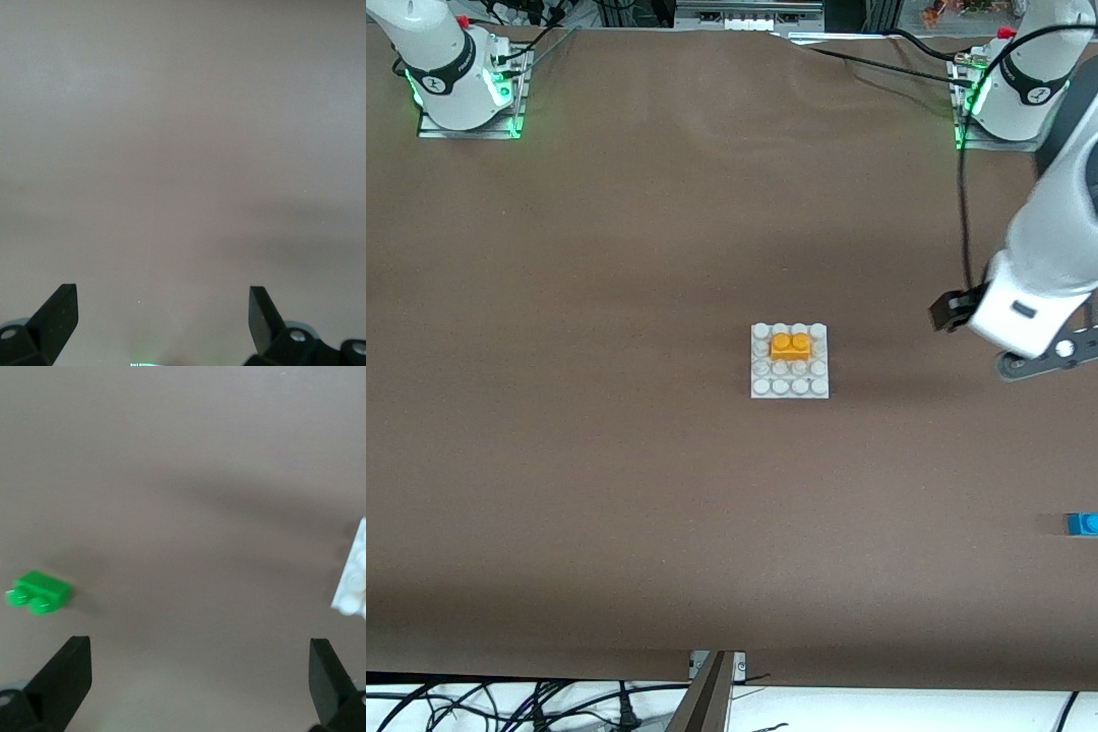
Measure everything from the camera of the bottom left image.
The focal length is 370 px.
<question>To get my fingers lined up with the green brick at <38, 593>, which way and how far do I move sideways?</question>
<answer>245 millimetres to the left.</answer>
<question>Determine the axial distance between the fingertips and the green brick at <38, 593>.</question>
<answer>333 millimetres.</answer>
